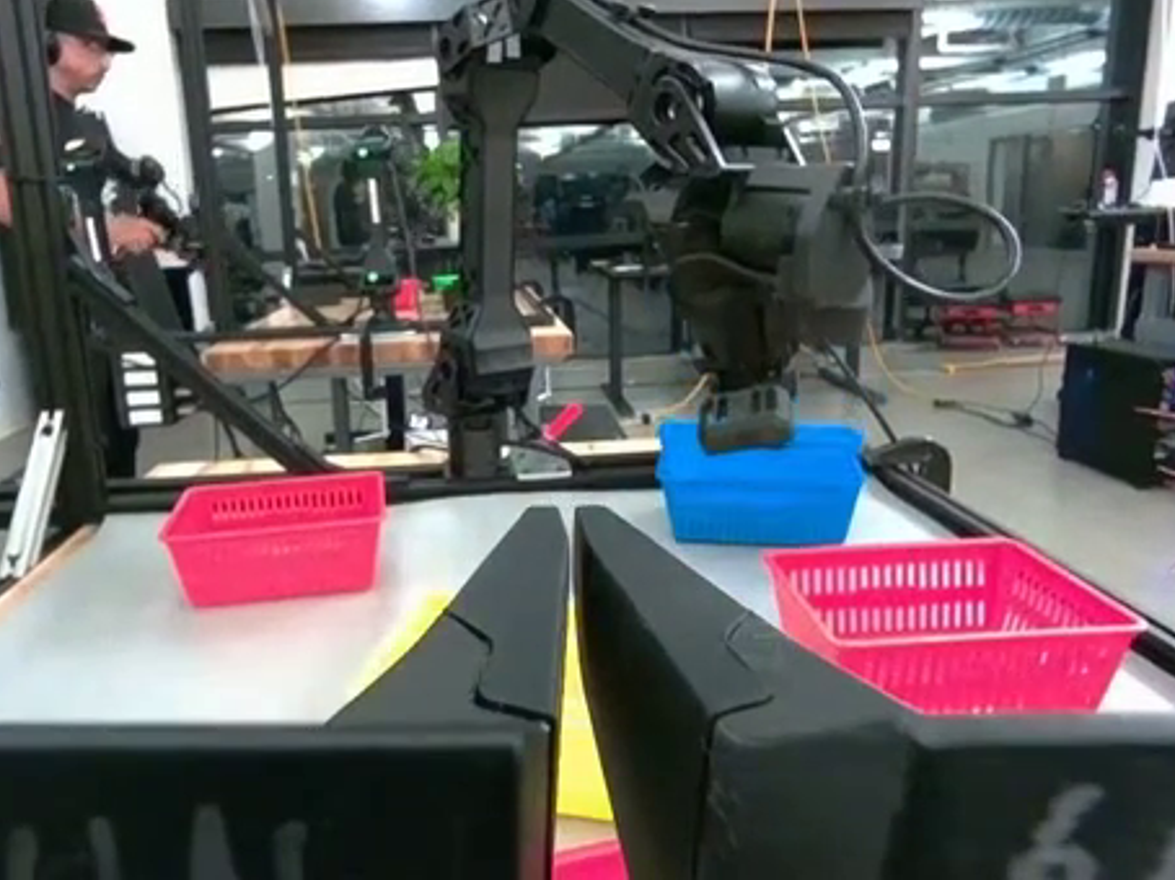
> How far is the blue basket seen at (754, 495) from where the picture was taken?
61.2 cm
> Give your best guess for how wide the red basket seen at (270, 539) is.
13.8 cm
